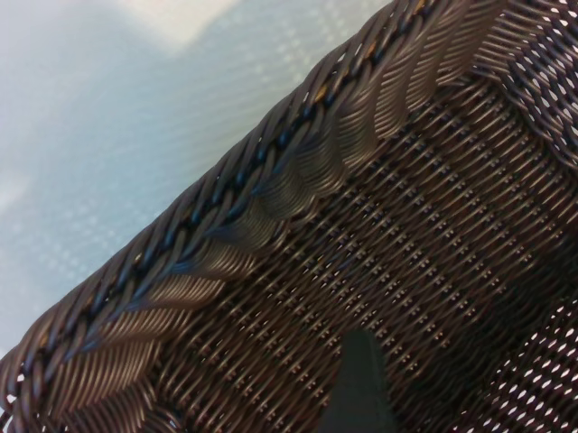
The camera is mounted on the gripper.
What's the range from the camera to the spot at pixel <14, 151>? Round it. approximately 24 centimetres
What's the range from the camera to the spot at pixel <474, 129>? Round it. approximately 27 centimetres
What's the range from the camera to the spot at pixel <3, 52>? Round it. approximately 24 centimetres
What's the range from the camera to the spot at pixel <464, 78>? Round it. approximately 27 centimetres
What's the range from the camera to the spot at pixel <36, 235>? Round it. approximately 25 centimetres
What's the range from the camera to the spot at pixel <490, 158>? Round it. approximately 27 centimetres
